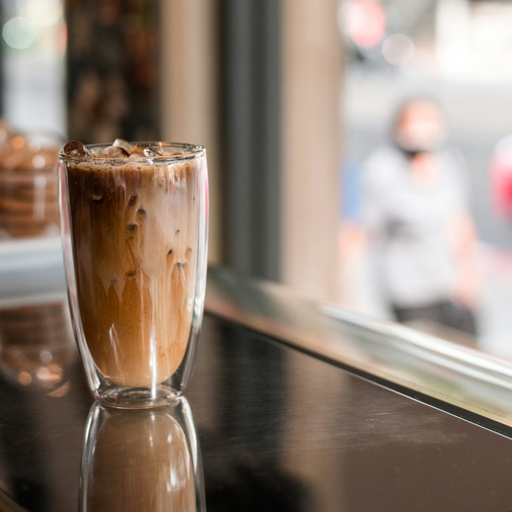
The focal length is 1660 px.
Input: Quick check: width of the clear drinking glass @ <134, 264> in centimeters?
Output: ~7.7 centimeters.
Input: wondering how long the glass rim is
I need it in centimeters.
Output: ~8.3 centimeters.
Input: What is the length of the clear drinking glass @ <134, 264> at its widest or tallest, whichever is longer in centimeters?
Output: ~14.6 centimeters.
